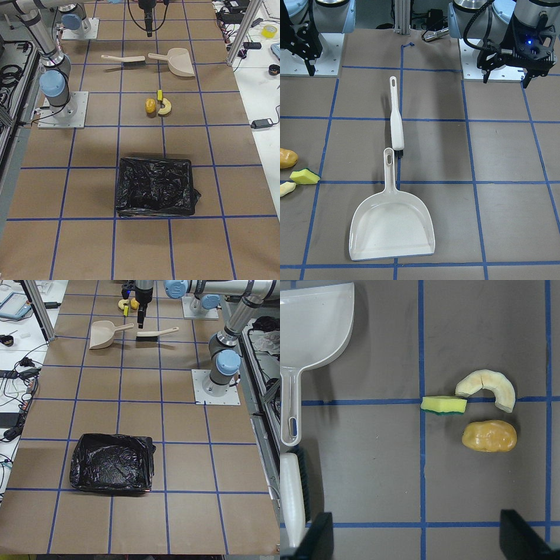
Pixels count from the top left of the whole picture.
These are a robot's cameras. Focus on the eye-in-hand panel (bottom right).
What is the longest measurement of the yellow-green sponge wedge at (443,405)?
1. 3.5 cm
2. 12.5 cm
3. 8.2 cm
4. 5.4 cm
3. 8.2 cm
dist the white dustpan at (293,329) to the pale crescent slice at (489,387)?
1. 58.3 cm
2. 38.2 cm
2. 38.2 cm
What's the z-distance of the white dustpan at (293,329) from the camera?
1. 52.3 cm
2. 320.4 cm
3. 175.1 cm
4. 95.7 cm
1. 52.3 cm
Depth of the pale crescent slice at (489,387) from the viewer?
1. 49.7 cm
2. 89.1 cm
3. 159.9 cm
1. 49.7 cm
